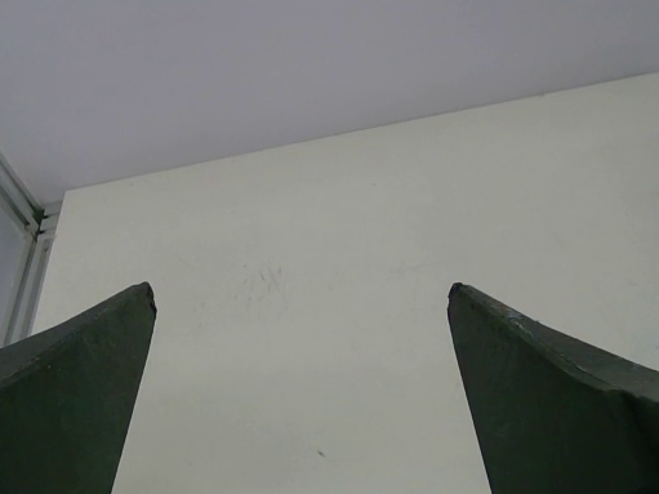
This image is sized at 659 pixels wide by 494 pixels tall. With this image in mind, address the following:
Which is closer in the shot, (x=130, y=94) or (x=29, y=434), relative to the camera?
(x=29, y=434)

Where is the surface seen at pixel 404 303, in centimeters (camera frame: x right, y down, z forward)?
(7.5, 5.7, 51.9)

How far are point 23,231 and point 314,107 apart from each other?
440 millimetres

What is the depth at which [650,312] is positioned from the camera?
489mm

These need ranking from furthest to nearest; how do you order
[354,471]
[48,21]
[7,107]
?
[7,107] → [48,21] → [354,471]

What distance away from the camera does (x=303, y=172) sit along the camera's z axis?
0.666m

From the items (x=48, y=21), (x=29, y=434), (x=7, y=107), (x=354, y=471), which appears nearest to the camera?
(x=29, y=434)

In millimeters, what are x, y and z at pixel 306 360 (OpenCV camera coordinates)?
(-23, 108, 487)

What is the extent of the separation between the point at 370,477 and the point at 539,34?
57.8 cm

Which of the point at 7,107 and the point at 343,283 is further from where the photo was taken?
the point at 7,107

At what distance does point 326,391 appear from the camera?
0.464 m

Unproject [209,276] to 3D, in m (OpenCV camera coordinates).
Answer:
(-0.135, 0.033, 0.566)

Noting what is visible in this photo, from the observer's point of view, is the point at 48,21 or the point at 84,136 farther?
the point at 84,136

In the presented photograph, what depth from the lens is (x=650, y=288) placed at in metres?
0.507

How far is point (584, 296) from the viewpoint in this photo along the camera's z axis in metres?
0.507

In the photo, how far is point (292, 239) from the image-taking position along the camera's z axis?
0.591 meters

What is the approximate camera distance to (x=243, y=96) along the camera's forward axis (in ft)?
2.105

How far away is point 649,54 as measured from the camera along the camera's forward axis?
2.361ft

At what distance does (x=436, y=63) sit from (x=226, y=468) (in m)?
0.538

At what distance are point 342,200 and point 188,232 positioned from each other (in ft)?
0.631

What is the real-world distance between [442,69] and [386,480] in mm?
508

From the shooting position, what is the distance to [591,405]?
3.03 inches

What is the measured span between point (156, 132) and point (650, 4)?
66.3cm
